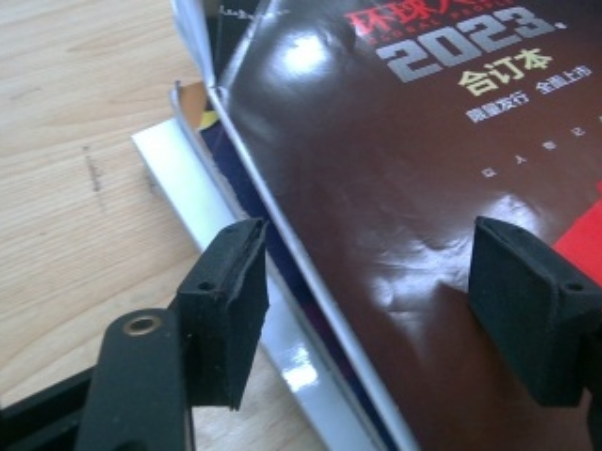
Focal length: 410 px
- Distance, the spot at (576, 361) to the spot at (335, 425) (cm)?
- About 6.4 cm.
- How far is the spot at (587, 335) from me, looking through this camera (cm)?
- Roughly 6.2 cm.
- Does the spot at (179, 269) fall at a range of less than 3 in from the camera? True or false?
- False.
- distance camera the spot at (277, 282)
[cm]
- The camera is 11.2 cm from the spot at (277, 282).
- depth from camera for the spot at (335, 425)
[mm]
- Estimated at 107 mm.
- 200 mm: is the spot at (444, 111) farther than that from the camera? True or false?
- False.
